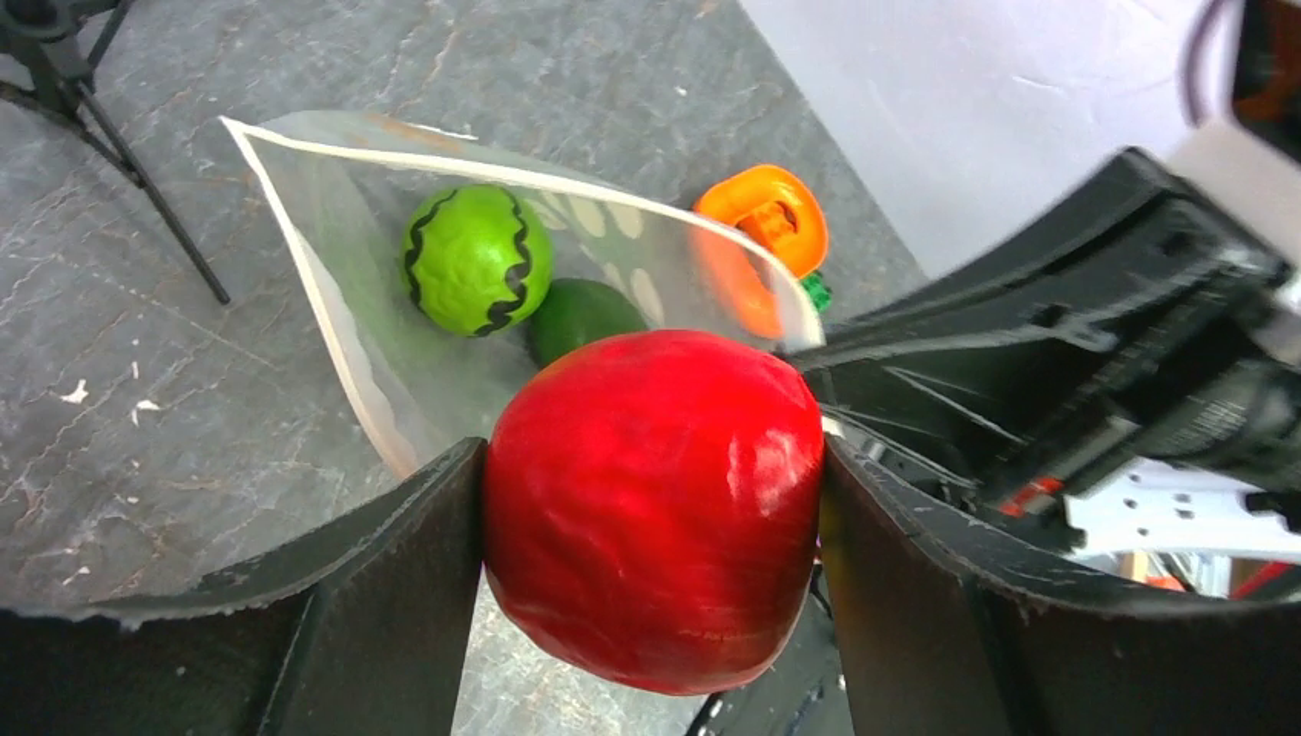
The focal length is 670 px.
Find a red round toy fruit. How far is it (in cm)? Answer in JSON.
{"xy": [652, 468], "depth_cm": 11.5}
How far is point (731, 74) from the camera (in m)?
0.596
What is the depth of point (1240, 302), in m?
0.170
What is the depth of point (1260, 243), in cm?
16.7
